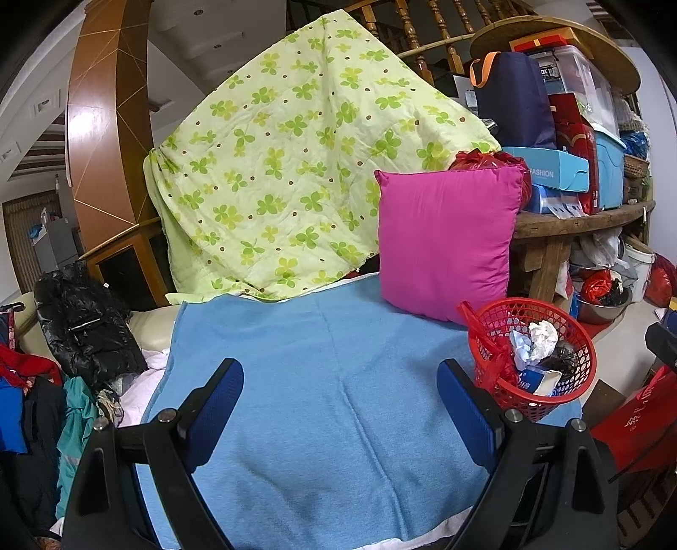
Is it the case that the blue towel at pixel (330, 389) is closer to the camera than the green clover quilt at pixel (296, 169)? Yes.
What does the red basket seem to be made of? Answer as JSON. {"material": "plastic"}
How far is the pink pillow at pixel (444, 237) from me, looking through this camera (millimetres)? 512 mm.
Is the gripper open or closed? The gripper is open.
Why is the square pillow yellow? The square pillow isn't yellow; it is bright pink.
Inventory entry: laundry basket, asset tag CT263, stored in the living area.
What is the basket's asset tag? CT263
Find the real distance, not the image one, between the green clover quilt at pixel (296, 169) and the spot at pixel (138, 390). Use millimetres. 1063 mm.
